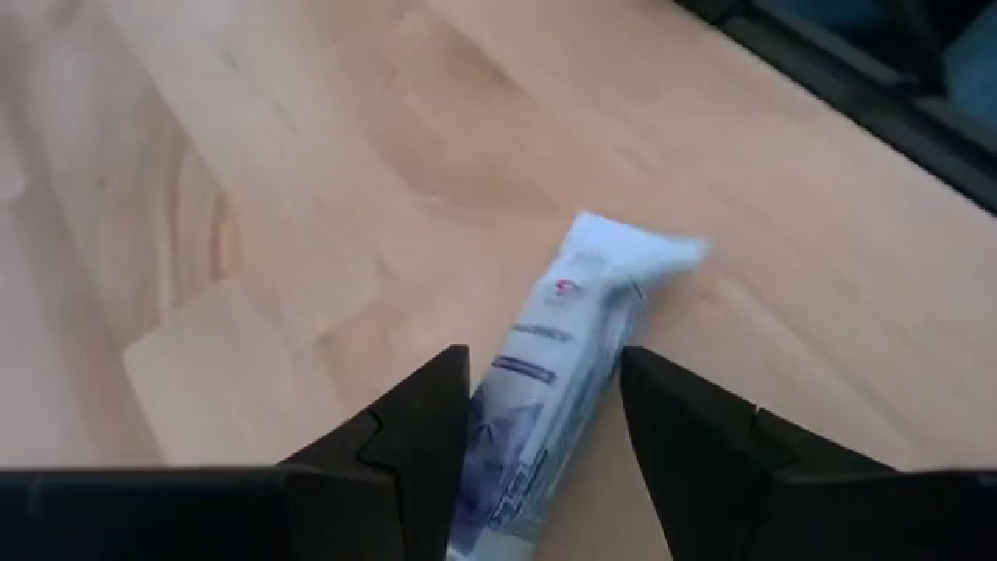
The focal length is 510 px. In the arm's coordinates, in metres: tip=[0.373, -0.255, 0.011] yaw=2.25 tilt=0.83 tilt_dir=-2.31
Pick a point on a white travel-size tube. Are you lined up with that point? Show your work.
White travel-size tube: at (556, 362)
Where the gripper would land if lowered straight down: (549, 372)
Gap right in the picture ≈ 0.002 m
Gap up in the picture ≈ 0.000 m
Picture right, in the arm's axes = (cos(yaw), sin(yaw)) = (cos(2.25), sin(2.25)) = (-0.628, 0.778)
Picture up, in the arm's axes = (-sin(yaw), cos(yaw)) = (-0.778, -0.628)
Move = gap right * picture right + gap up * picture up = 0.002 * (-0.628, 0.778) + 0.000 * (-0.778, -0.628) = (-0.001, 0.002) m
New position = tip + move = (0.373, -0.255) + (-0.001, 0.002) = (0.372, -0.253) m
Distance to move = sqrt((-0.001)^2 + 0.002^2) = 0.002 m
Lined up (within 0.02 m)? 0.002 < 0.02, so yes
